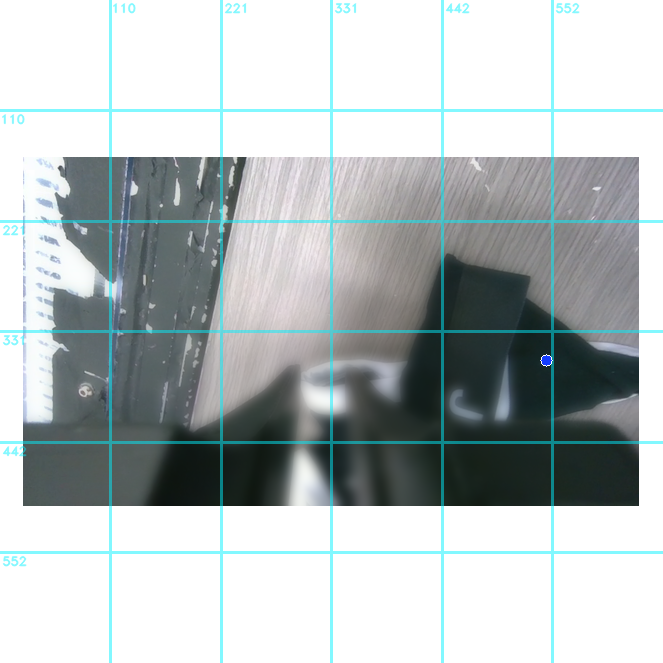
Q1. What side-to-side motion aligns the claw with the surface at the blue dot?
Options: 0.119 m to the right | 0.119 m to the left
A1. 0.119 m to the right

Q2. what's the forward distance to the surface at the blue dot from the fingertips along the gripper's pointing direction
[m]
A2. 0.013 m

